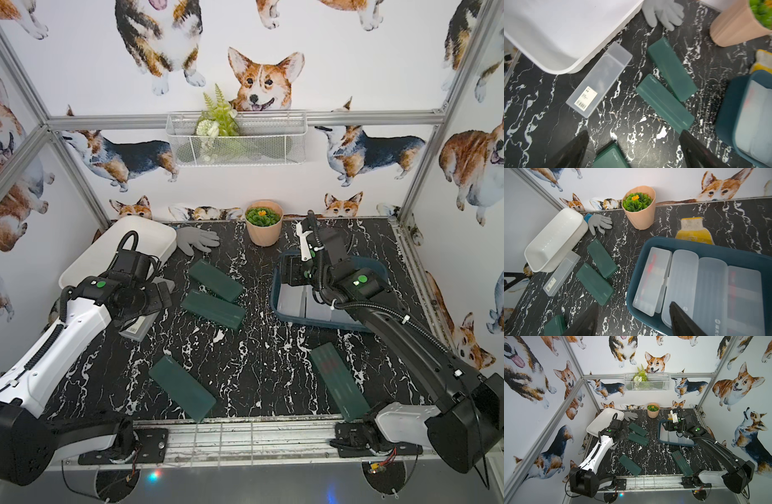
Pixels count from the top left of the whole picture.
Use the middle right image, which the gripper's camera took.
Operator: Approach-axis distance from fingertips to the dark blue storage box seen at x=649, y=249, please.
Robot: 247 mm
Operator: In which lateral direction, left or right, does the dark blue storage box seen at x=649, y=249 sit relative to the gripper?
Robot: right
